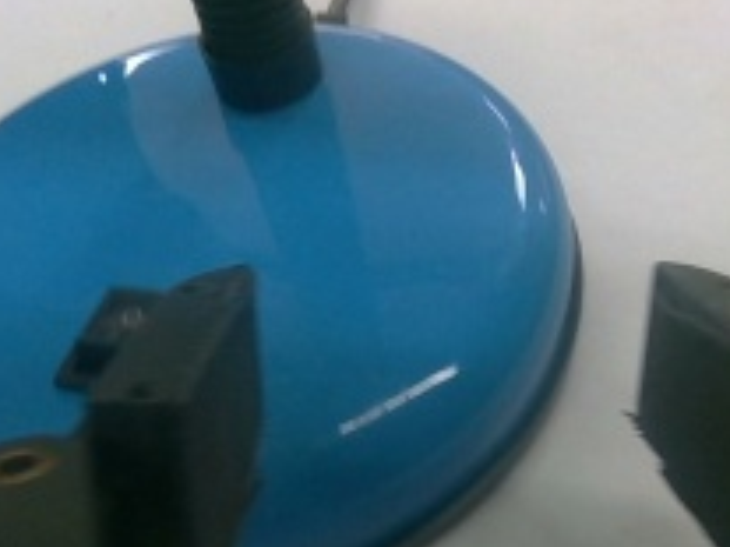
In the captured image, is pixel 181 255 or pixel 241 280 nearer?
pixel 241 280

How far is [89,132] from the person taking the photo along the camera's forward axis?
170 millimetres

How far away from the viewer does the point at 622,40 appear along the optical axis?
0.704 ft

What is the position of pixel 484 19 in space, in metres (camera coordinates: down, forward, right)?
(-0.074, 0.230, 0.036)

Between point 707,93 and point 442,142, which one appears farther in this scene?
point 707,93

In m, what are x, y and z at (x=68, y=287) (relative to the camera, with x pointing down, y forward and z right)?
(0.003, 0.139, -0.053)

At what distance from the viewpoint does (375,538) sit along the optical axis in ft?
0.384

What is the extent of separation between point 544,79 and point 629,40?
3.0 centimetres

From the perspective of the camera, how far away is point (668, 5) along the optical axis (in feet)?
0.733

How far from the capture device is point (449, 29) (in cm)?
22.9

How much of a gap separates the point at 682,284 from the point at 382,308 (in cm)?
5.1

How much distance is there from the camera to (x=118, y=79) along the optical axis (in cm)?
18.3

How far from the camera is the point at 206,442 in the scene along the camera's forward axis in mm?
75

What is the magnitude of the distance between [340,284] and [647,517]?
0.064m

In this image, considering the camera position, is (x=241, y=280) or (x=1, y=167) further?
(x=1, y=167)

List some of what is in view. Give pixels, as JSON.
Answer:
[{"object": "black switch", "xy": [100, 340]}]

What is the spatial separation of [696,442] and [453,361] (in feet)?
0.140

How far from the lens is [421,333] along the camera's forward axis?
0.406ft
